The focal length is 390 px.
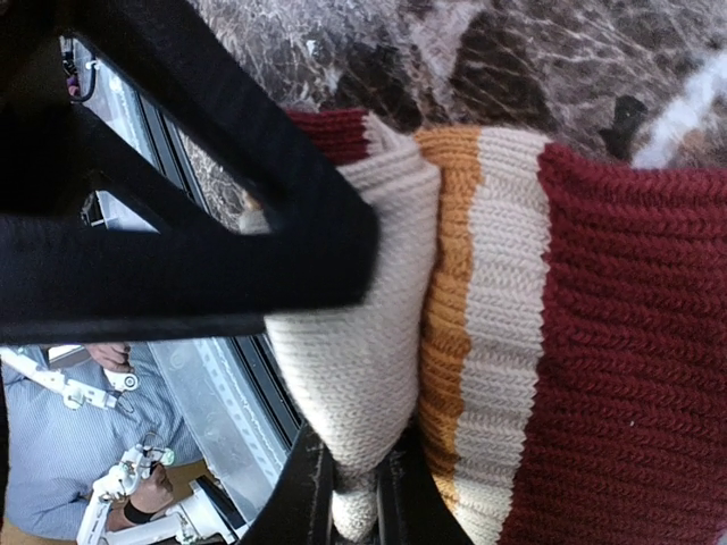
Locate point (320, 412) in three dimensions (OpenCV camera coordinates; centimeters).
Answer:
(-0.5, 2.4, 6.4)

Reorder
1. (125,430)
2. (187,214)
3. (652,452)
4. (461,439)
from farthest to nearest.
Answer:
(125,430) > (187,214) > (461,439) > (652,452)

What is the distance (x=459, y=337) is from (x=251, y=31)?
9.8 cm

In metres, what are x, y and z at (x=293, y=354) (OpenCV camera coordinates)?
(-0.010, 0.014, 0.064)

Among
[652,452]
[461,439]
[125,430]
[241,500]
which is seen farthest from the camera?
[125,430]

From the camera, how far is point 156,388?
2.749 ft

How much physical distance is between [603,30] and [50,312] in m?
0.074

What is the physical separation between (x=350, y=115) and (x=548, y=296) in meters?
0.045

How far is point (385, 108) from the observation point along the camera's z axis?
7.0cm

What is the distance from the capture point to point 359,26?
0.221 feet

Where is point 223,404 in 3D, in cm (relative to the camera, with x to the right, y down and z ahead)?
(-9.2, 9.4, 25.7)

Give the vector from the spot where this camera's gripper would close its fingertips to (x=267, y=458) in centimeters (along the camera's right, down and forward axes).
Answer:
(-5.4, 8.4, 13.9)

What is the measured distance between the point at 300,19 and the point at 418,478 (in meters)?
0.096

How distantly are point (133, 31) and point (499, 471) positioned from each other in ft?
0.287

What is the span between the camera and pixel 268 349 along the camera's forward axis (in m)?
0.158

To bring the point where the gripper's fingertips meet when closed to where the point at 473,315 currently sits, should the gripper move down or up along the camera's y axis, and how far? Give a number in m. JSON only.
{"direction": "up", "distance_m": 0.023}

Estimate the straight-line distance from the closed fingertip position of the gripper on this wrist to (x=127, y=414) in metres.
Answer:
0.974

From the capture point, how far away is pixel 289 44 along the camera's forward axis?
0.277ft

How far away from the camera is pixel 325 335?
0.061 meters

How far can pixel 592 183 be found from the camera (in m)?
0.046

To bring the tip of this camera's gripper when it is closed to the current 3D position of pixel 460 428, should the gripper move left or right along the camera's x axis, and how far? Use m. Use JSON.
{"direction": "right", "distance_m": 0.018}

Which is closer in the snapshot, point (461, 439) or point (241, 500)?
point (461, 439)

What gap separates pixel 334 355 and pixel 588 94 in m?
0.055

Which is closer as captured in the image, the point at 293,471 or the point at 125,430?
the point at 293,471

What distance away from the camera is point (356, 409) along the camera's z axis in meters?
0.063

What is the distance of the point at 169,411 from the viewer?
0.849 meters

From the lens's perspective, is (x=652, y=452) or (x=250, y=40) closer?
(x=652, y=452)
